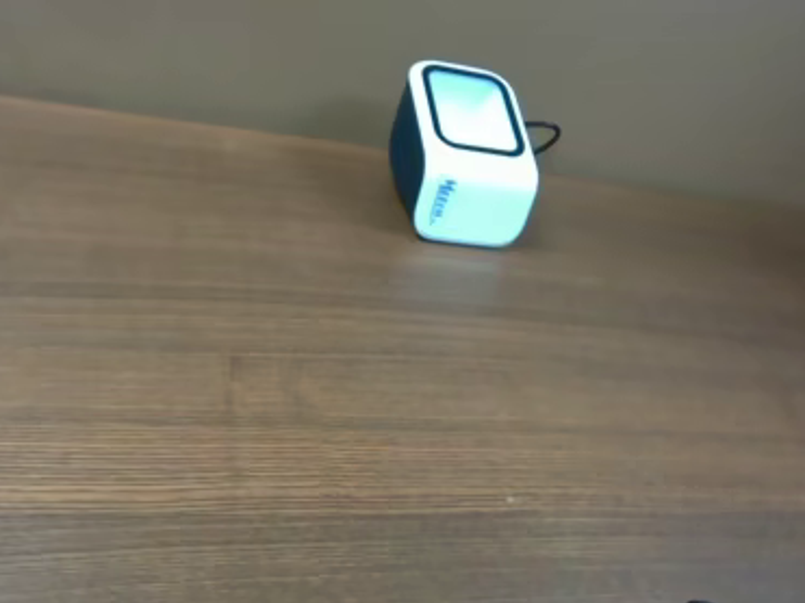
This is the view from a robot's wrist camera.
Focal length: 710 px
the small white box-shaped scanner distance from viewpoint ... 48.0 cm
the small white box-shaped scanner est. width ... 10.9 cm
